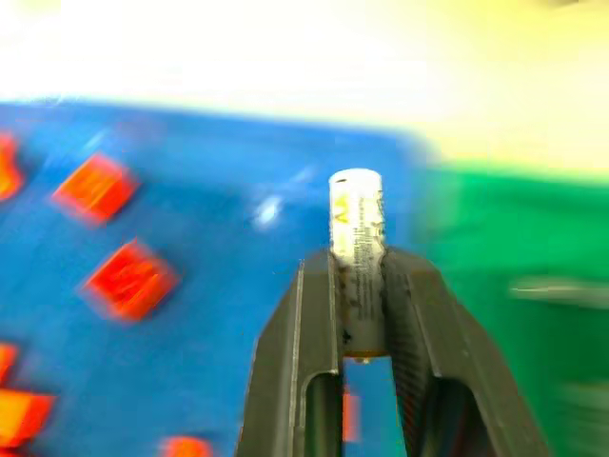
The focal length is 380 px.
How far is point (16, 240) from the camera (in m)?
0.240
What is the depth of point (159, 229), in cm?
22.9
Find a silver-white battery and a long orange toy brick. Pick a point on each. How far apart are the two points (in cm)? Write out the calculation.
Silver-white battery: pixel (356, 189), depth ≈ 9.6 cm
Long orange toy brick: pixel (24, 411), depth ≈ 18.7 cm
Offset in the image plane ≈ 18.4 cm
Depth offset = 18.7 - 9.6 = 9.1 cm
Total distance = sqrt(offset in the image plane^2 + depth offset^2) = sqrt(18.4^2 + 9.1^2) = 20.5 cm
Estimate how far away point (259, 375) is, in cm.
6.1
